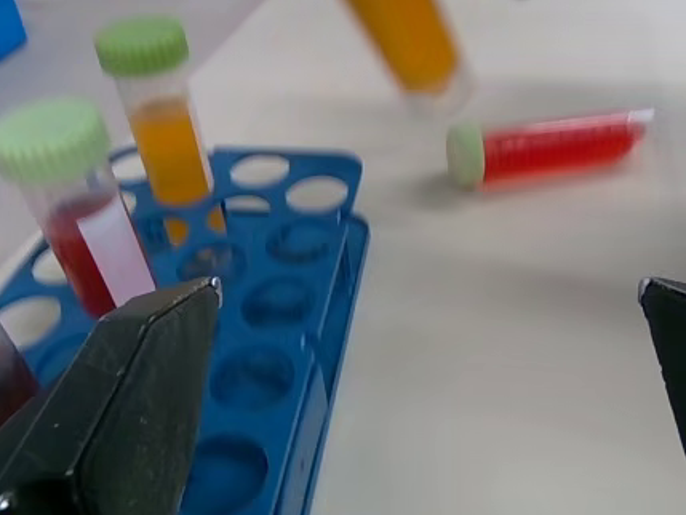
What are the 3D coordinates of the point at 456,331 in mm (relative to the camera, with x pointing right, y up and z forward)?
(49, -32, 272)

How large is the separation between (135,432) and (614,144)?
13.23 inches

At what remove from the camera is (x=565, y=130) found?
13.44 inches

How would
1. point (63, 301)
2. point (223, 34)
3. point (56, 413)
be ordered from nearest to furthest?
point (56, 413) → point (63, 301) → point (223, 34)

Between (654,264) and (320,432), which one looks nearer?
(320,432)

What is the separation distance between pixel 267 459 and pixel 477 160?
0.679 feet

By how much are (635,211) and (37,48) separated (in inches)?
20.14

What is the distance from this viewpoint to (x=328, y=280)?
0.24m

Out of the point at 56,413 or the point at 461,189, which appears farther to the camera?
the point at 461,189

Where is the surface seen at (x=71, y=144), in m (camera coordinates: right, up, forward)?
(-0.080, 0.033, 0.190)

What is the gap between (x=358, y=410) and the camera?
248 mm

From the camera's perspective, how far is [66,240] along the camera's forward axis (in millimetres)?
211

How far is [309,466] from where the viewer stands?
0.22m

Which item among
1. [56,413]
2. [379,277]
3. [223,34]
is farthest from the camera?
[223,34]

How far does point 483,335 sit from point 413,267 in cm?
5.3

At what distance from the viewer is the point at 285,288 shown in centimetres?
24.6

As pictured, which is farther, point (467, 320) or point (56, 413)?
point (467, 320)

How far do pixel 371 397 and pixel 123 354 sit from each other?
0.19 meters

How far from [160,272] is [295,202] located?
9.5 cm

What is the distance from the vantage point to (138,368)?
0.07 metres

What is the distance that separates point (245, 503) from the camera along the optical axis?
18.5 cm

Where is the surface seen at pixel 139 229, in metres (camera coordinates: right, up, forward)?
(-0.089, 0.012, 0.281)

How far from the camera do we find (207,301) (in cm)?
9.6
